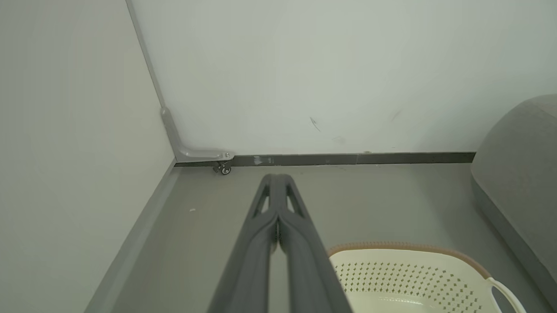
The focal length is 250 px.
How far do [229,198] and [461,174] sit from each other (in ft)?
2.553

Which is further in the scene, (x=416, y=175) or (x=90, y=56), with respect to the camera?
(x=416, y=175)

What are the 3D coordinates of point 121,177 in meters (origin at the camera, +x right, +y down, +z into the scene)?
(-0.378, 0.050, 0.589)

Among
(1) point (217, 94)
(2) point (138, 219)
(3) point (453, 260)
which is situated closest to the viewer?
(3) point (453, 260)

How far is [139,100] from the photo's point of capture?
26.05 inches

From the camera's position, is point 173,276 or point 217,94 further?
point 217,94

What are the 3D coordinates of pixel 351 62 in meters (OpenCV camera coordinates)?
(0.208, -0.267, 0.683)

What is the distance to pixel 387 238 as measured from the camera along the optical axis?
0.635 metres

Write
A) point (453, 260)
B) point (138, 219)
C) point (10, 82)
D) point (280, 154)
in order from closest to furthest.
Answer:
point (10, 82), point (453, 260), point (138, 219), point (280, 154)

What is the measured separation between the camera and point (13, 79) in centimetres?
34.9

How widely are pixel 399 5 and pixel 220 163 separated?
0.709 m

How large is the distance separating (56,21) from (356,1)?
642mm

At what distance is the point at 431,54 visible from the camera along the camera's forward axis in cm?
65.3

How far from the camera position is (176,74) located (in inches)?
28.82

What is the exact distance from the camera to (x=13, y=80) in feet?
1.146

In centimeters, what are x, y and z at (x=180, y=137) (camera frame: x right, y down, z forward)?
(-34.4, -6.7, 86.2)

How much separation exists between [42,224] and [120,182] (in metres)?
0.199

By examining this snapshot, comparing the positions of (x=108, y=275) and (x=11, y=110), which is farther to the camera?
(x=108, y=275)

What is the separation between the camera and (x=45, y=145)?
0.403 metres

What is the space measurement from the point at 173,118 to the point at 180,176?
0.698 ft

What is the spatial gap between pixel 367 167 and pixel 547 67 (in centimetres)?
59.7

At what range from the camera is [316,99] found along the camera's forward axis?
0.757 m

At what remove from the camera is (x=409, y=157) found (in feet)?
2.827
